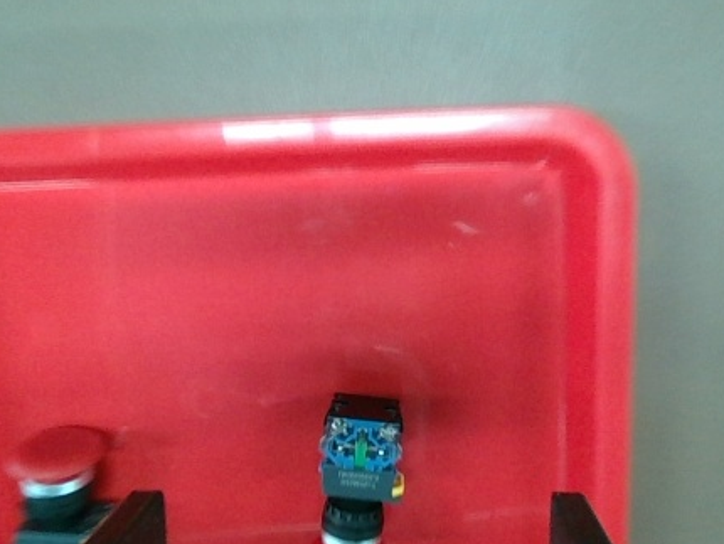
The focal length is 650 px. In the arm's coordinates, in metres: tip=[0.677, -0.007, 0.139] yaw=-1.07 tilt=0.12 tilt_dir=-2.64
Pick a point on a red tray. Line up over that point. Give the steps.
Red tray: at (172, 287)
Spot straight below the gripper: (378, 328)
Error right in the picture ≈ -0.095 m
Error up in the picture ≈ 0.021 m
Picture right, in the arm's axes = (cos(yaw), sin(yaw)) = (cos(-1.07), sin(-1.07)) = (0.480, -0.877)
Picture up, in the arm's axes = (-sin(yaw), cos(yaw)) = (0.877, 0.480)
Move = error right × picture right + error up × picture up = -0.095 × (0.480, -0.877) + 0.021 × (0.877, 0.480) = (-0.027, 0.093) m
Target = tip + move = (0.677, -0.007) + (-0.027, 0.093) = (0.650, 0.086) m
Distance to move = √((-0.027)² + 0.093²) = 0.097 m
Lined up before moving (within 0.02 m)? 0.097 ≥ 0.02, so no
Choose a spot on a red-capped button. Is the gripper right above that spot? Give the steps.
Red-capped button: at (53, 455)
Spot straight below the gripper: (378, 328)
Error right in the picture ≈ -0.148 m
Error up in the picture ≈ -0.050 m
Picture right, in the arm's axes = (cos(yaw), sin(yaw)) = (cos(-1.07), sin(-1.07)) = (0.480, -0.877)
Picture up, in the arm's axes = (-sin(yaw), cos(yaw)) = (0.877, 0.480)
Move = error right × picture right + error up × picture up = -0.148 × (0.480, -0.877) + (-0.050) × (0.877, 0.480) = (-0.115, 0.106) m
Target = tip + move = (0.677, -0.007) + (-0.115, 0.106) = (0.562, 0.099) m
Distance to move = √((-0.115)² + 0.106²) = 0.156 m
Lined up (within 0.02 m)? 0.156 ≥ 0.02, so no
